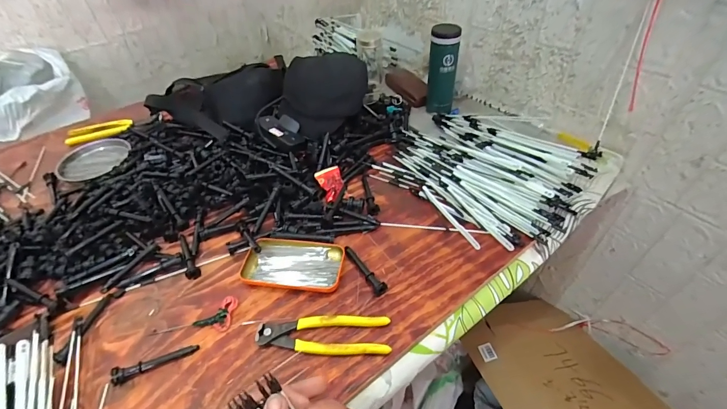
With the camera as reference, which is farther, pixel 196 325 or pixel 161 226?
pixel 161 226

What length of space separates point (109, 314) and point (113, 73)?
1.54m

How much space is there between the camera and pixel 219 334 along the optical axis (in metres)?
0.45

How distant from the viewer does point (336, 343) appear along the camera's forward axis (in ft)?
1.39

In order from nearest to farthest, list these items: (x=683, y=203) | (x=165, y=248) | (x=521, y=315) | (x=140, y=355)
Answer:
(x=140, y=355)
(x=165, y=248)
(x=683, y=203)
(x=521, y=315)

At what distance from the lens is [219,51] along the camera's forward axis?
1.91m

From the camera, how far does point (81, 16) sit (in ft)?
4.69

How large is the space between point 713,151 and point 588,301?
1.550ft

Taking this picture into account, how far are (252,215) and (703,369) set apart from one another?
1.02 meters

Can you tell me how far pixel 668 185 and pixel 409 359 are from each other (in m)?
0.58

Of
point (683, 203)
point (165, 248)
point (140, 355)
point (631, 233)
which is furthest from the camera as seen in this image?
point (631, 233)

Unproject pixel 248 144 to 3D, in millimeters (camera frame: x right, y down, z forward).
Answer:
(-235, -123, 709)

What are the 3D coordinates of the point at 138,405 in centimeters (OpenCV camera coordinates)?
(-25.9, 23.1, 40.0)

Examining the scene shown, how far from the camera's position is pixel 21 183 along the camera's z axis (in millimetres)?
710

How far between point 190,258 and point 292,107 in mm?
357

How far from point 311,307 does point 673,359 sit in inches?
35.49

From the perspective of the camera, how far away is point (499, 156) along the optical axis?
25.49 inches

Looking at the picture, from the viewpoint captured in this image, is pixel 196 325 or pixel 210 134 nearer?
pixel 196 325

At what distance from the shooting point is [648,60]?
574 mm

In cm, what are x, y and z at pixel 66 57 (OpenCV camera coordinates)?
(-123.5, -61.0, 143.8)

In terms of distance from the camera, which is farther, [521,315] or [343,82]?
[521,315]

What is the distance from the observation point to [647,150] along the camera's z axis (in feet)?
2.06

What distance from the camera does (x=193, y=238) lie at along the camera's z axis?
1.832 ft
